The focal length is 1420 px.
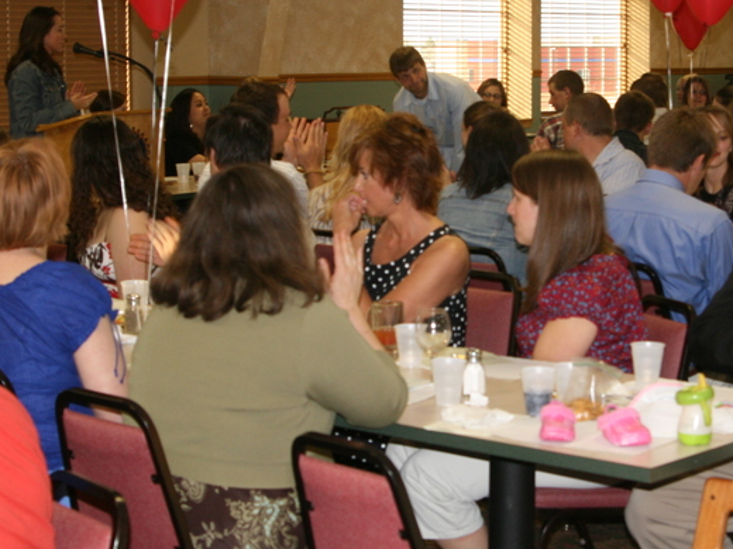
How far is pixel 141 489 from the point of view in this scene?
2751 millimetres

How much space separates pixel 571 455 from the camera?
2.62 meters

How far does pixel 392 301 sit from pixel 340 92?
8.22 metres

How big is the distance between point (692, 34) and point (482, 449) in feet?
23.1

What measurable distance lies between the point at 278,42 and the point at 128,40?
1.11m

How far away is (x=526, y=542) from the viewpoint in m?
3.03

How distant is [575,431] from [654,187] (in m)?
2.19

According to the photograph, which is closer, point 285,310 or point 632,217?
point 285,310

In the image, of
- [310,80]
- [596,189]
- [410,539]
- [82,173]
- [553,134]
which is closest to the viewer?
[410,539]

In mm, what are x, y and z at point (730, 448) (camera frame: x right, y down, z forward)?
(699, 336, 2693)

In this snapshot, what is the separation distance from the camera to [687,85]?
30.1 feet

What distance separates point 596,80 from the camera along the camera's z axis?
14706mm

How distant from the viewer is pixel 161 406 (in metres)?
2.83

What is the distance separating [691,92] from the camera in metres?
9.38

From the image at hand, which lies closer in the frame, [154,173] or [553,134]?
[154,173]

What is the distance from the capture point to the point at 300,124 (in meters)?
6.78

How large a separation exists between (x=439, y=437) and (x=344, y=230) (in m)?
0.81

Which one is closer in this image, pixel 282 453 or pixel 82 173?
pixel 282 453

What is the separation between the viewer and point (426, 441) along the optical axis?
2800 millimetres

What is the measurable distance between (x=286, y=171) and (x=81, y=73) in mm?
5155

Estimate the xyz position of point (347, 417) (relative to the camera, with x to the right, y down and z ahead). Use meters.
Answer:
(-0.04, 0.28, 2.81)

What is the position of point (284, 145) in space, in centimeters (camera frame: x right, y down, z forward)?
(-41, -65, 717)

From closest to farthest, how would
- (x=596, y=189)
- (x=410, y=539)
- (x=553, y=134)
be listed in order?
(x=410, y=539), (x=596, y=189), (x=553, y=134)
